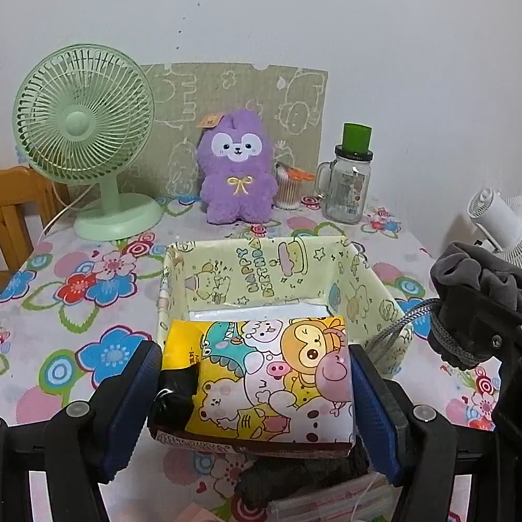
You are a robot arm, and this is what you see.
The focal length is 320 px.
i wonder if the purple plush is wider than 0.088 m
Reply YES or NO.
YES
